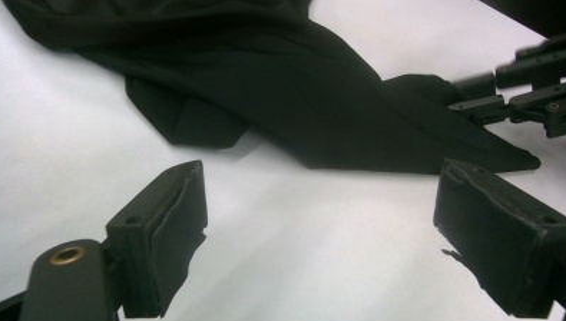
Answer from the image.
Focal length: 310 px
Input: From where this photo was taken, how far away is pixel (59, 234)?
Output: 6 in
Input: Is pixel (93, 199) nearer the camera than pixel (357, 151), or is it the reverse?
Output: Pixel (93, 199)
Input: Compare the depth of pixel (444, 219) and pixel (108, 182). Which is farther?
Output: Pixel (108, 182)
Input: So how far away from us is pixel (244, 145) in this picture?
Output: 8 in
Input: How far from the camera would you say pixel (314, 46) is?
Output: 9 in
